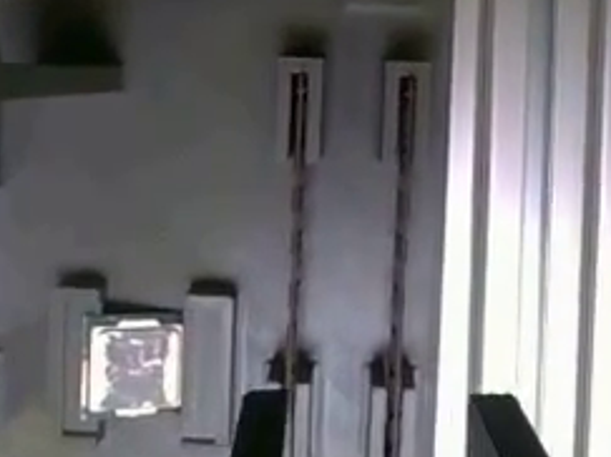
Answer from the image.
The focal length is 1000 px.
**Question:** Counting pixel columns from the left edge, does the grey holder tray at <164, 179> come after the middle column?
**Answer:** No

**Question:** If you stood in front of the camera, facing it, which way, left or right, would you turn your head to look straight at the grey holder tray at <164, 179>?
**Answer:** Right

